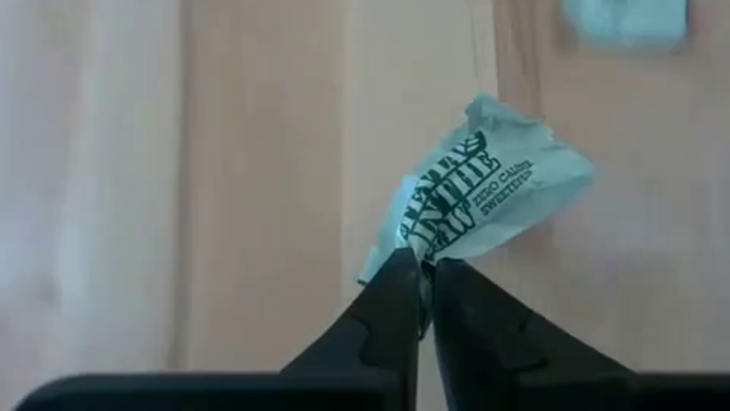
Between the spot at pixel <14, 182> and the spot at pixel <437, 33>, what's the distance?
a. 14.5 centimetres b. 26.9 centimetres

a

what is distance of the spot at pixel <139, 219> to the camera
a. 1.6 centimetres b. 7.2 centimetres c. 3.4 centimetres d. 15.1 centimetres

d

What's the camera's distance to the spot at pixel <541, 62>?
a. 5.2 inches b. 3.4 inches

a

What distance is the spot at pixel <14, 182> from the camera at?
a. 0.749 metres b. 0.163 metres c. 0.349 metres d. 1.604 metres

b

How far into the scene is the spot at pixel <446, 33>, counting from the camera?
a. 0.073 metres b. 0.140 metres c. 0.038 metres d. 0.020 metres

b

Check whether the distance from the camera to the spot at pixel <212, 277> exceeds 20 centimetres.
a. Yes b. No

b

